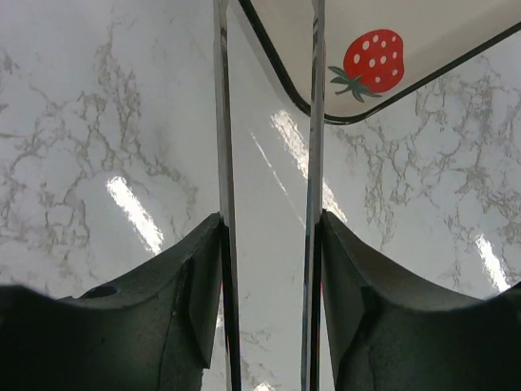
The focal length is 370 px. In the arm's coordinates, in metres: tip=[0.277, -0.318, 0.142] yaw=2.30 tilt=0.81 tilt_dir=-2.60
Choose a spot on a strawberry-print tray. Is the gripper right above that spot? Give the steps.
Strawberry-print tray: pixel (412, 11)
Going straight down, the gripper lands at: (238, 185)
Error right in the image ≈ 0.132 m
Error up in the image ≈ 0.129 m
Image right, in the arm's axes = (cos(yaw), sin(yaw)) = (cos(2.30), sin(2.30)) = (-0.666, 0.746)
Image up, in the arm's axes = (-sin(yaw), cos(yaw)) = (-0.746, -0.666)
Move = error right * image right + error up * image up = 0.132 * (-0.666, 0.746) + 0.129 * (-0.746, -0.666) = (-0.184, 0.013) m
Target = tip + move = (0.277, -0.318) + (-0.184, 0.013) = (0.093, -0.305) m
Distance to move = sqrt((-0.184)^2 + 0.013^2) = 0.184 m
Lined up (within 0.02 m)? 0.184 >= 0.02, so no
